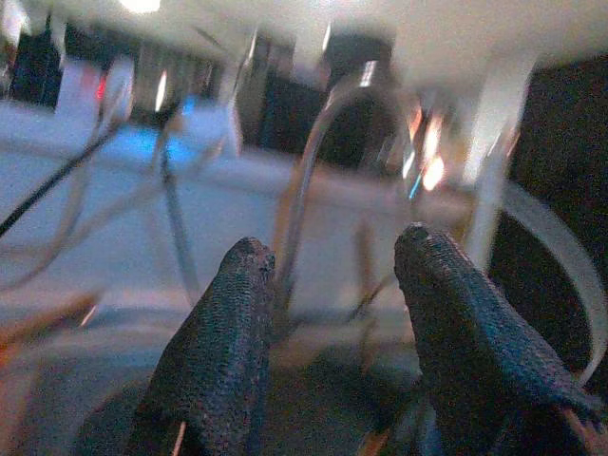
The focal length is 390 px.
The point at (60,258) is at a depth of 41.3 centimeters.
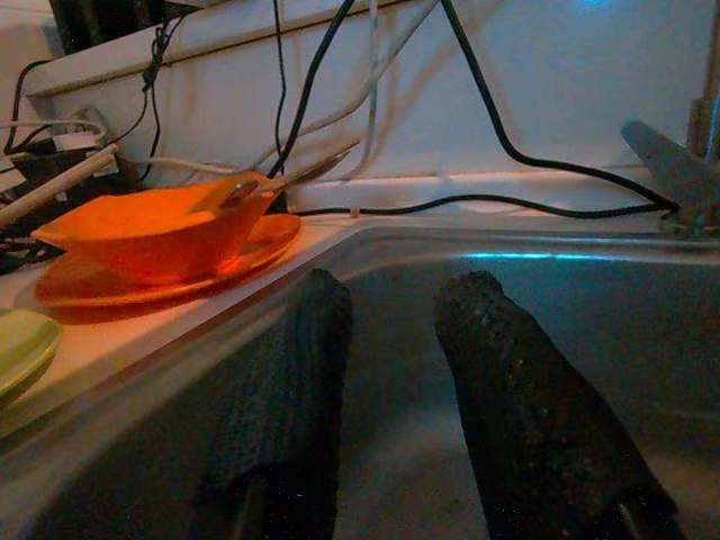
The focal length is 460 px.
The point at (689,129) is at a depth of 30.2 centimeters.
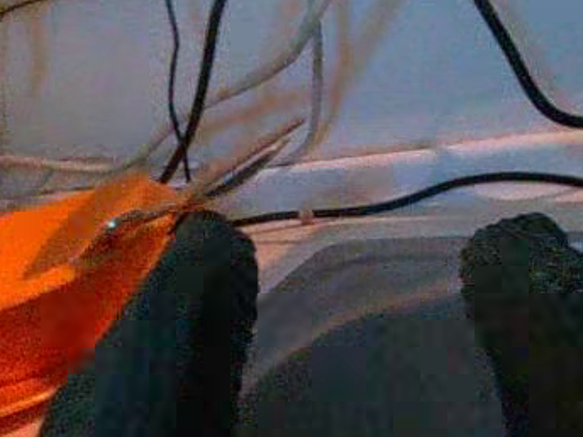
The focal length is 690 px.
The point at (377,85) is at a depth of 41.9 centimeters.
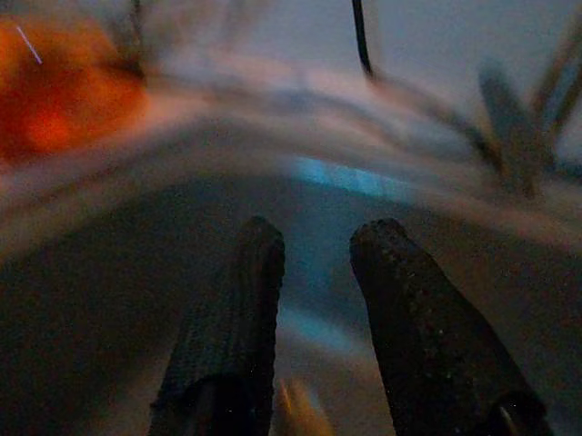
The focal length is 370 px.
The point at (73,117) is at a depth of 26.2 centimeters.
